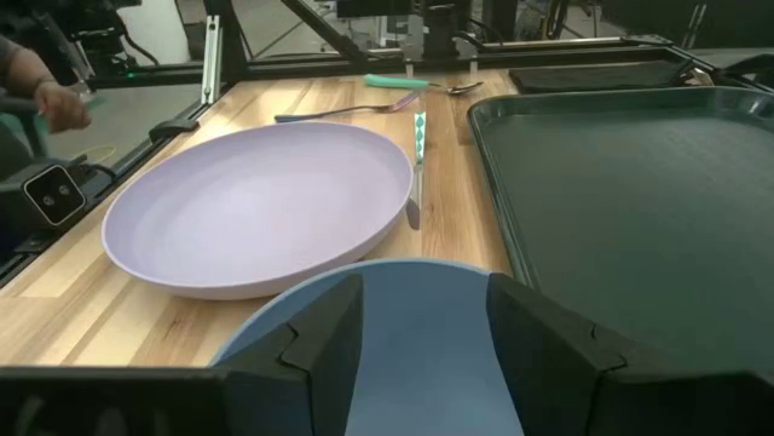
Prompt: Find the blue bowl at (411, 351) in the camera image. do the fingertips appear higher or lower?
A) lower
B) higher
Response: B) higher

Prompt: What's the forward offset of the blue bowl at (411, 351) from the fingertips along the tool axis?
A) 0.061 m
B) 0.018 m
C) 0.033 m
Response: A) 0.061 m

